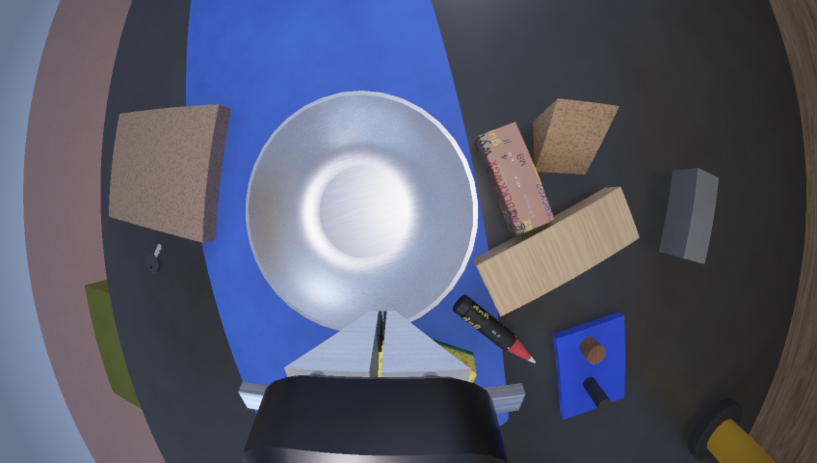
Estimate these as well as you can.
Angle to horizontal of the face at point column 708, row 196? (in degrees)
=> Roughly 0 deg.
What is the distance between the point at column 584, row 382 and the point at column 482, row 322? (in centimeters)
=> Roughly 12 cm.
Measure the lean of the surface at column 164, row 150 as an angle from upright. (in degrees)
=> Roughly 90 deg.
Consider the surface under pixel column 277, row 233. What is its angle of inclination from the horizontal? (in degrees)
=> Roughly 44 deg.
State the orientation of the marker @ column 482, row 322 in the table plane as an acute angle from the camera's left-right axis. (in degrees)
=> Roughly 39 deg.
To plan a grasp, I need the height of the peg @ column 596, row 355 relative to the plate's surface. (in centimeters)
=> Roughly 2 cm.
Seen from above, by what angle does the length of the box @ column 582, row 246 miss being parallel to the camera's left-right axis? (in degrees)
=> Roughly 28 deg.
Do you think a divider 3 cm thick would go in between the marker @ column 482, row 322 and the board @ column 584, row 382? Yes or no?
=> No.
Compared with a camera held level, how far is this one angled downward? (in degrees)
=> Roughly 81 deg.
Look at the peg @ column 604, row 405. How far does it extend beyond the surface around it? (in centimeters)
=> Roughly 4 cm.
